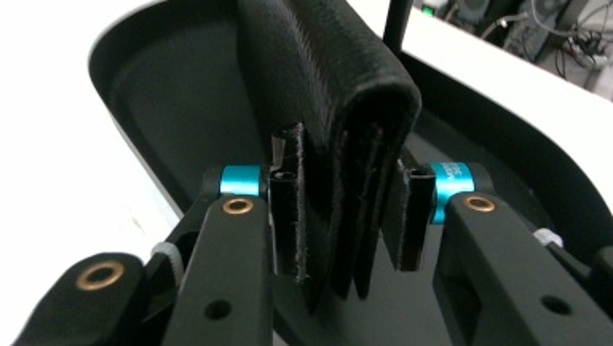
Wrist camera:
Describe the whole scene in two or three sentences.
A robot gripper with dark fingers and shiny blue parts is holding a folded black leather-like item. Below it is a black tray with rounded corners on a bright white surface. Some cables and electronic equipment can be seen in the background at the top right.
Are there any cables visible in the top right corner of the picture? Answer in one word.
Yes
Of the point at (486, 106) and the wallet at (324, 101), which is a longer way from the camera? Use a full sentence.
Comparing the point at (486, 106) with the wallet at (324, 101), the object at greater depth is the point at (486, 106).
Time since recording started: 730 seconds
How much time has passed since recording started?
730 seconds have passed since recording started.
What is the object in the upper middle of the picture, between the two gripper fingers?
It is a folded black item that looks like a leather wallet.
